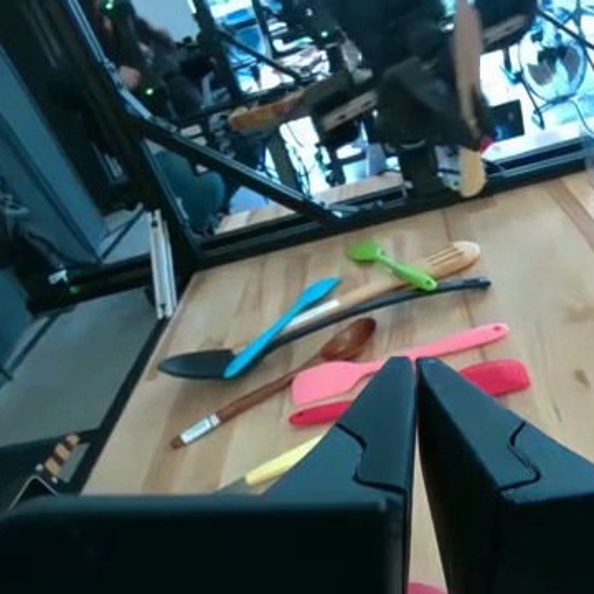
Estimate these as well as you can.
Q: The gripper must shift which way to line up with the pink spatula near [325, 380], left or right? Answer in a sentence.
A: For alignment with the pink spatula near [325, 380], the direction of travel is left.
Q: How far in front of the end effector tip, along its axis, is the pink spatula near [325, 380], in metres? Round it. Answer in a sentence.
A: The along-axis distance from the fingertips to the pink spatula near [325, 380] works out to 0.35 metres.
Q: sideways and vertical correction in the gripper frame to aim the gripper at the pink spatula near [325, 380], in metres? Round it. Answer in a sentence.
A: To center the pink spatula near [325, 380] on the tool axis, the gripper moves 0.05 metres left and 0.20 metres down.
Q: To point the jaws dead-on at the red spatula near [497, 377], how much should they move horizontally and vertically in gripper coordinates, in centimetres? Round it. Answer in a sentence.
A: The alignment correction needed for the red spatula near [497, 377] in the gripper's frame is 9 centimetres right and 16 centimetres down.
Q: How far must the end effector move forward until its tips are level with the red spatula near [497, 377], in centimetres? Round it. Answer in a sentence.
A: The red spatula near [497, 377] lies ahead of the gripper tips, along the gripper axis, by 30 centimetres.
